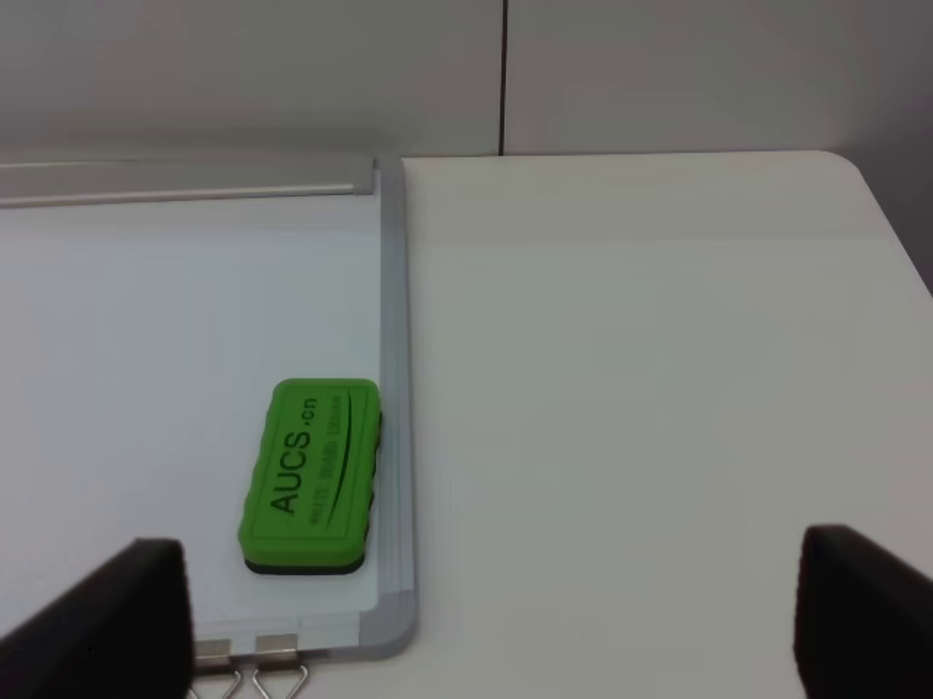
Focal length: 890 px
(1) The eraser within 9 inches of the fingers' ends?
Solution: No.
